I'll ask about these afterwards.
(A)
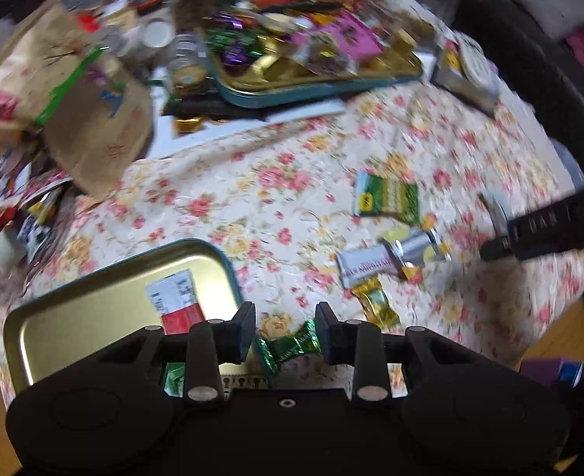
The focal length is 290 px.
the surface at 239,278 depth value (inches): 10.3
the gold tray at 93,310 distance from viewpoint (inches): 9.4
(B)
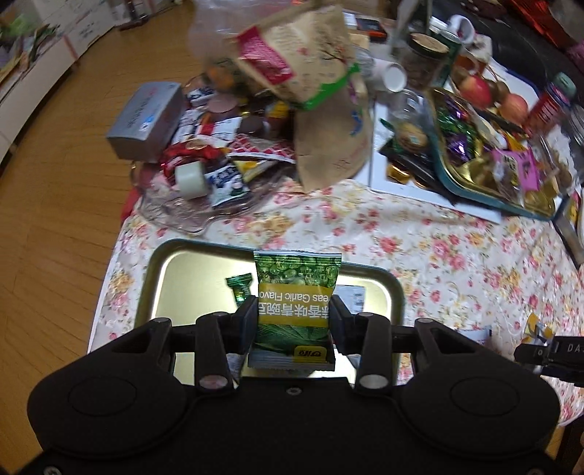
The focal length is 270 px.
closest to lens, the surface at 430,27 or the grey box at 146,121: grey box at 146,121
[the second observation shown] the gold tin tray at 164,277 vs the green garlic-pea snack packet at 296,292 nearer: green garlic-pea snack packet
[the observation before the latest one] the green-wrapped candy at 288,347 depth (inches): 9.0
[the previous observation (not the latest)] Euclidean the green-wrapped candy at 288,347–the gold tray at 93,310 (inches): 8.0
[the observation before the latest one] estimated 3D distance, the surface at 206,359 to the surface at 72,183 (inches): 12.2
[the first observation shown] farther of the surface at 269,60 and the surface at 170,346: surface at 269,60
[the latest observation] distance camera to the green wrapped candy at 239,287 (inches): 12.1
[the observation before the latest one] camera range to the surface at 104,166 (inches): 10.4
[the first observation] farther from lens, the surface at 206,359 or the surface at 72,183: surface at 72,183
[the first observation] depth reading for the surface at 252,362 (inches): 9.2
